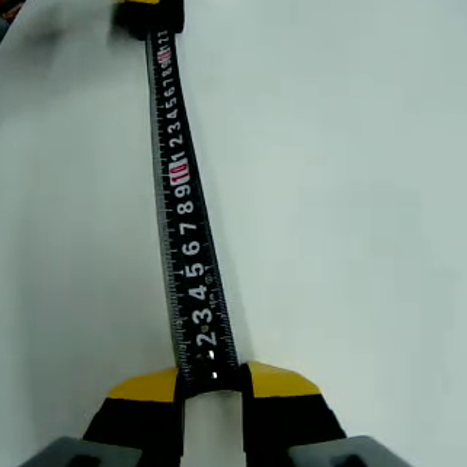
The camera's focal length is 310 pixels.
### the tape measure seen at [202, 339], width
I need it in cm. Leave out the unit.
2.5

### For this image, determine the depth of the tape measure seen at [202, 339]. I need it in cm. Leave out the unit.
12.0

